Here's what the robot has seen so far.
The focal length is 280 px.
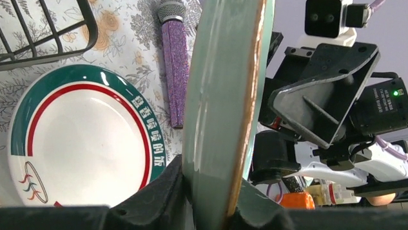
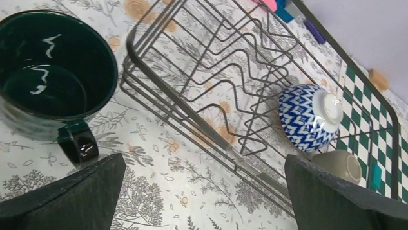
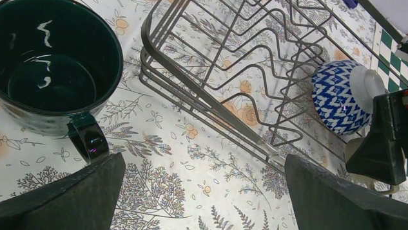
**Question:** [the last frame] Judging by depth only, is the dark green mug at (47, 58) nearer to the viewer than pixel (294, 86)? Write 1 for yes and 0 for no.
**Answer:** 1

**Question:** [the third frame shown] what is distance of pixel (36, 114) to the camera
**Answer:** 6.8 inches

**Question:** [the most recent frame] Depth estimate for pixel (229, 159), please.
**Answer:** 12.9 inches

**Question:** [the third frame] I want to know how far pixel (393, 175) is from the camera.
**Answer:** 12.1 inches

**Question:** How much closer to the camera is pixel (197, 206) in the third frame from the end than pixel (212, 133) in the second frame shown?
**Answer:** 6.5 inches

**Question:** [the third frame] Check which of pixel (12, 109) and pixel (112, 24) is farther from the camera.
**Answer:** Pixel (112, 24)

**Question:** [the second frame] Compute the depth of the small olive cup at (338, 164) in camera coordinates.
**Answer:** 15.8 inches

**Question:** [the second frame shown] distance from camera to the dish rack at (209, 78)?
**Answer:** 15.8 inches

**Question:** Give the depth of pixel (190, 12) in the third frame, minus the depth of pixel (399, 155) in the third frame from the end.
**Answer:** -4.4 inches

